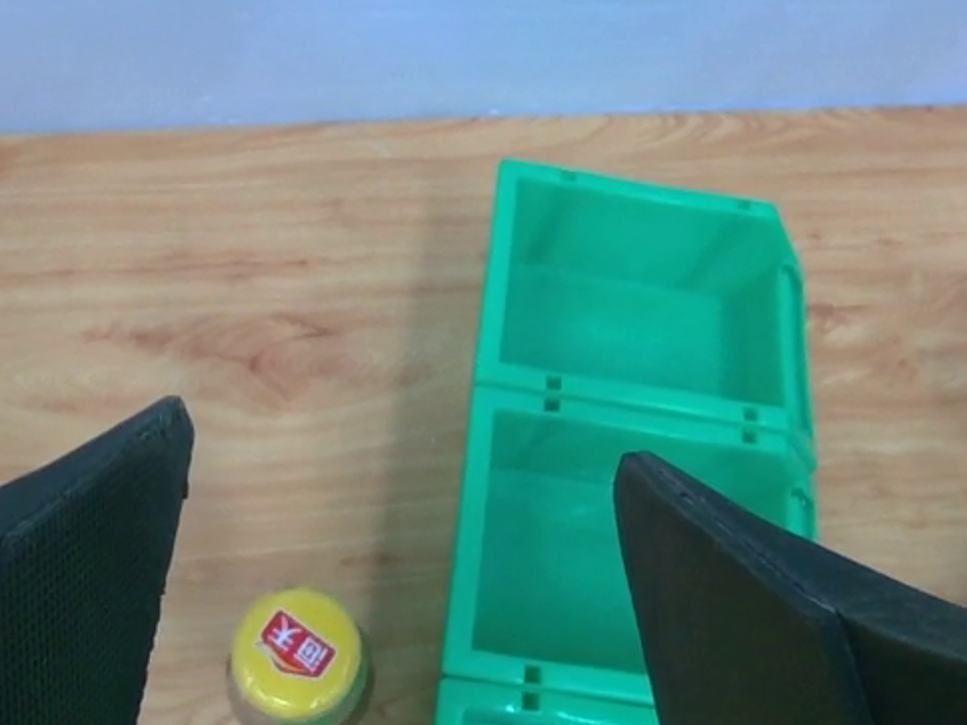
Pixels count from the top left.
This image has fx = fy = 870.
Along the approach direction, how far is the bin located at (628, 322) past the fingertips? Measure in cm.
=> 24.2
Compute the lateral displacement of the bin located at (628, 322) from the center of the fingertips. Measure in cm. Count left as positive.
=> -12.3
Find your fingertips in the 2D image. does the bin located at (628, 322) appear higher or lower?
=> higher
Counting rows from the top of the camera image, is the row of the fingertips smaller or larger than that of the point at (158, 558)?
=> smaller
